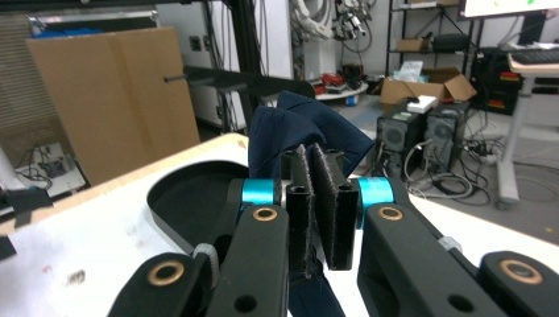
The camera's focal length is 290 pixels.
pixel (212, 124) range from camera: 246 cm
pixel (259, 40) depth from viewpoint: 129 cm
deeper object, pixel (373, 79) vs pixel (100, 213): pixel (373, 79)
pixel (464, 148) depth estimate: 178 cm
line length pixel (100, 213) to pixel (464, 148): 196 cm
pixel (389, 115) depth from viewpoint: 153 cm
